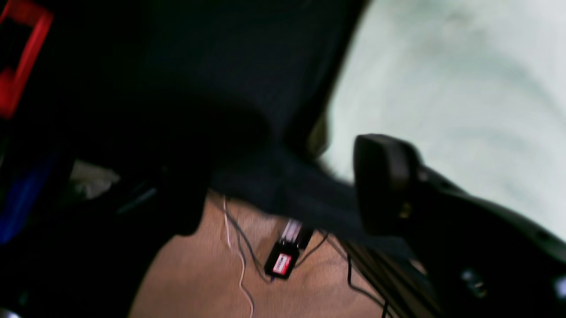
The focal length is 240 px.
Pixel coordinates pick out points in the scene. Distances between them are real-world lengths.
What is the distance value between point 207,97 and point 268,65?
39 mm

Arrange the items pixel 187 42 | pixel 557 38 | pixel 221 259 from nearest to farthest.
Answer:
pixel 187 42, pixel 557 38, pixel 221 259

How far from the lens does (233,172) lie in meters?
0.145

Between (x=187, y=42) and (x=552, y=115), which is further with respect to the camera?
(x=552, y=115)

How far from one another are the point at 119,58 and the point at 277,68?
83 millimetres

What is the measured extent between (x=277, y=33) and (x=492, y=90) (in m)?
0.160

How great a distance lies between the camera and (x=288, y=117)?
0.478ft

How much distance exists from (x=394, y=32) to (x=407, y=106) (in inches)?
1.86

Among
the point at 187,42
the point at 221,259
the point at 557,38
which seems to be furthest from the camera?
the point at 221,259

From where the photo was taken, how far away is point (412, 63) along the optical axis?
0.155 metres

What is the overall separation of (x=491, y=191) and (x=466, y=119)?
65mm

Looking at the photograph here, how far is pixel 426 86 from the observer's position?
160 mm

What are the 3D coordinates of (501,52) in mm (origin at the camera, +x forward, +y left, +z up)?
(168, -152, 78)

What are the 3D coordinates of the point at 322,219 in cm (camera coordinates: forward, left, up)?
(16.6, -2.4, -4.0)

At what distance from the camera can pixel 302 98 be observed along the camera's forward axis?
0.146 meters

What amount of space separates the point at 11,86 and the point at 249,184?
12.3 centimetres

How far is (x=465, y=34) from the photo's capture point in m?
0.160

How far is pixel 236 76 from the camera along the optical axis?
0.447 ft

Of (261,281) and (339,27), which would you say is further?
(261,281)

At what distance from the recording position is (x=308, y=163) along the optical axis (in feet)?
0.503

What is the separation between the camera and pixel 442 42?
158 millimetres

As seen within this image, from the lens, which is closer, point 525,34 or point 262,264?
point 525,34

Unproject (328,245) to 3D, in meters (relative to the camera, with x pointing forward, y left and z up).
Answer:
(1.004, -0.170, -0.353)
